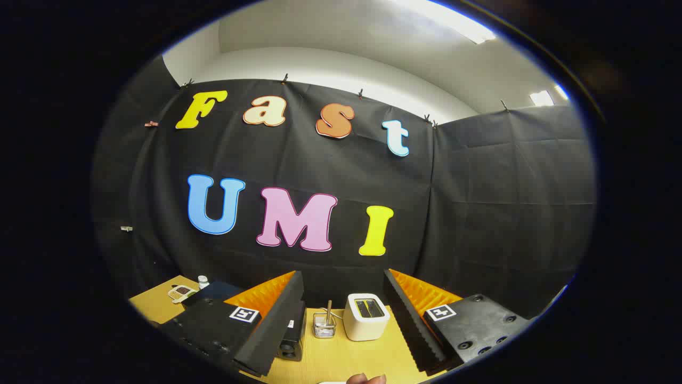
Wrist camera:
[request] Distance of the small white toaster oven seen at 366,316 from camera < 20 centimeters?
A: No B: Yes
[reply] A: No
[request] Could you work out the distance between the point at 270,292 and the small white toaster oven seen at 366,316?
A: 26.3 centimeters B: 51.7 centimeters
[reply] B: 51.7 centimeters
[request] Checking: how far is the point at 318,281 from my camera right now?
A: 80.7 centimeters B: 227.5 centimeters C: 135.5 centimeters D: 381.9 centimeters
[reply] A: 80.7 centimeters
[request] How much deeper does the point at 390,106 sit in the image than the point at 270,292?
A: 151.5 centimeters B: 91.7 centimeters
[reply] B: 91.7 centimeters
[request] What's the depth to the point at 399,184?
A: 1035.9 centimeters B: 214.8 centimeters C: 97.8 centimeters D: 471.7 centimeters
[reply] C: 97.8 centimeters
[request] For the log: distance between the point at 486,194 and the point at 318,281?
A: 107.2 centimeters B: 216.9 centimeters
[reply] A: 107.2 centimeters
